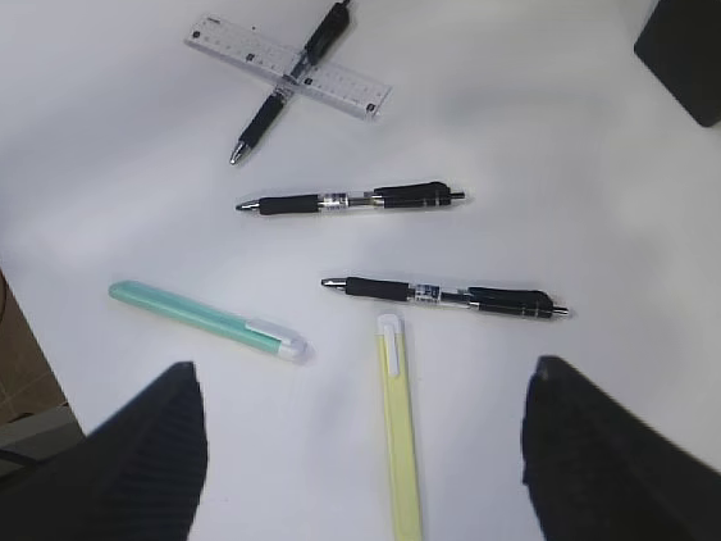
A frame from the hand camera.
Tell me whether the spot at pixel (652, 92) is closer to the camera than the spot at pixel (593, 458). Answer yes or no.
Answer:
No.
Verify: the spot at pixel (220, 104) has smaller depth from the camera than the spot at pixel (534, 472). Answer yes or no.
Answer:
No.
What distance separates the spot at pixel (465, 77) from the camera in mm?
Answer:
About 426 millimeters.
